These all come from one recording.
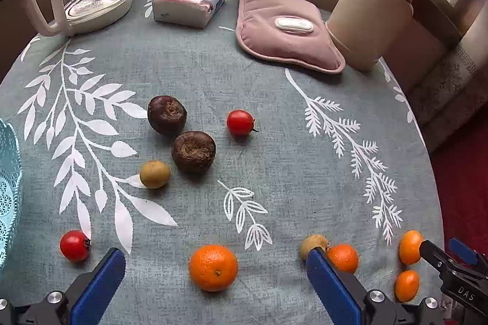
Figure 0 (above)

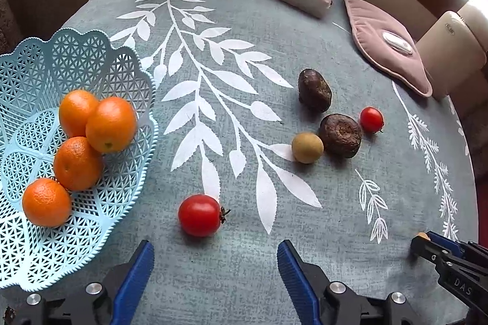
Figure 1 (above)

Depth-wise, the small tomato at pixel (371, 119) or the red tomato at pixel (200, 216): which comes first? red tomato
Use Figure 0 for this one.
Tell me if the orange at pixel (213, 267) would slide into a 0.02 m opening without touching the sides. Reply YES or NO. NO.
